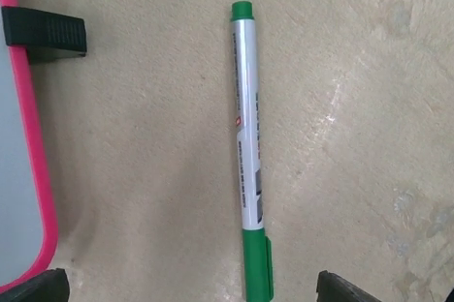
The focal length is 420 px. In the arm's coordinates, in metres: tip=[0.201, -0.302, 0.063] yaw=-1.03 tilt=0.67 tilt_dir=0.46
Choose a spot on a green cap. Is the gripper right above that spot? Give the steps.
Green cap: pixel (241, 8)
Going straight down, the gripper lands at: (187, 243)
Gap right in the picture ≈ 0.023 m
Gap up in the picture ≈ 0.105 m
Picture right, in the arm's axes = (cos(yaw), sin(yaw)) = (cos(-1.03), sin(-1.03)) = (0.515, -0.857)
Picture up, in the arm's axes = (-sin(yaw), cos(yaw)) = (0.857, 0.515)
Move = gap right * picture right + gap up * picture up = 0.023 * (0.515, -0.857) + 0.105 * (0.857, 0.515) = (0.102, 0.034) m
Goal = tip + move = (0.201, -0.302) + (0.102, 0.034) = (0.303, -0.268) m
Distance to move = sqrt(0.102^2 + 0.034^2) = 0.108 m
Lined up (within 0.02 m)? 0.108 >= 0.02, so no
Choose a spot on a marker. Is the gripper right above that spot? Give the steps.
Marker: pixel (243, 34)
Going straight down, the gripper lands at: (187, 243)
Gap right in the picture ≈ 0.025 m
Gap up in the picture ≈ 0.094 m
Picture right, in the arm's axes = (cos(yaw), sin(yaw)) = (cos(-1.03), sin(-1.03)) = (0.515, -0.857)
Picture up, in the arm's axes = (-sin(yaw), cos(yaw)) = (0.857, 0.515)
Move = gap right * picture right + gap up * picture up = 0.025 * (0.515, -0.857) + 0.094 * (0.857, 0.515) = (0.093, 0.027) m
Goal = tip + move = (0.201, -0.302) + (0.093, 0.027) = (0.294, -0.275) m
Distance to move = sqrt(0.093^2 + 0.027^2) = 0.097 m
Lined up (within 0.02 m)? 0.097 >= 0.02, so no
